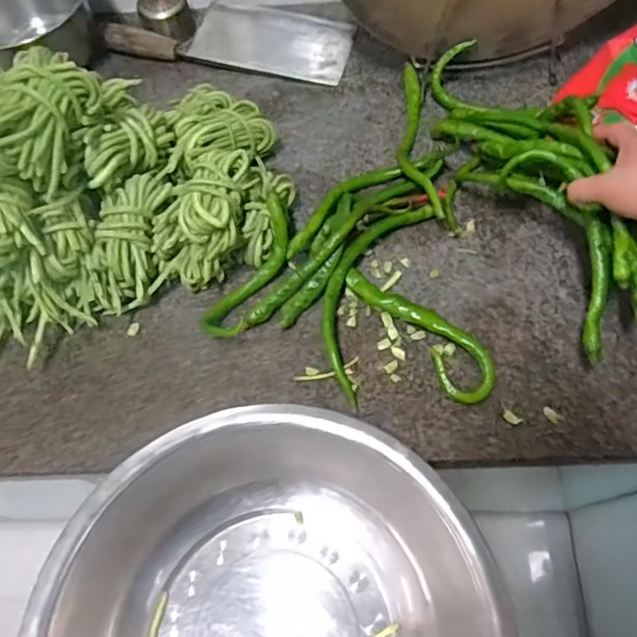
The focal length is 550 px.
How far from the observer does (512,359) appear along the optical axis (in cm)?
51.2

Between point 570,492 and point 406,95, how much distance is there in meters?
0.91

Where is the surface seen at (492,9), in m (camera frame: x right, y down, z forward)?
(0.187, -0.332, 0.589)

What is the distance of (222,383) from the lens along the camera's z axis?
1.681 feet

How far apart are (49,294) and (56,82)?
18.1cm

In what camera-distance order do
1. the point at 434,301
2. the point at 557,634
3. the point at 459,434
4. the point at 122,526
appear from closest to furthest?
the point at 122,526, the point at 459,434, the point at 434,301, the point at 557,634

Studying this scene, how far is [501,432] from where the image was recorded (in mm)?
481

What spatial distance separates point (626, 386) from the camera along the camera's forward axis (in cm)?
49.7

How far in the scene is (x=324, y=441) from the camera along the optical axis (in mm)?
452

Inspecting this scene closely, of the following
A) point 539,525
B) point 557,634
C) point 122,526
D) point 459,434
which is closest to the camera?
point 122,526

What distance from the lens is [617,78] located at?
63.8 centimetres

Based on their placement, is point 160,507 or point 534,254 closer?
point 160,507

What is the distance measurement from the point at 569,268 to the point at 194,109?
424 mm

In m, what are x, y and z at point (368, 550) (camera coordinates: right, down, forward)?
(0.043, 0.196, 0.463)

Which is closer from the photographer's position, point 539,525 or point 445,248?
point 445,248

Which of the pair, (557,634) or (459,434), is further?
(557,634)

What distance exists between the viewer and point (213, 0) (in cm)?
72.0

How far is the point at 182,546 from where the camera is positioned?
462mm

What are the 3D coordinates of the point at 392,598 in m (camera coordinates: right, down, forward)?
(0.060, 0.226, 0.443)

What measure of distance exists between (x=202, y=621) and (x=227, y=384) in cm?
19.7

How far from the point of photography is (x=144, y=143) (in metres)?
0.52

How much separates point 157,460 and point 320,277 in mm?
220

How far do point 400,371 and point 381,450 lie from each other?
94 millimetres
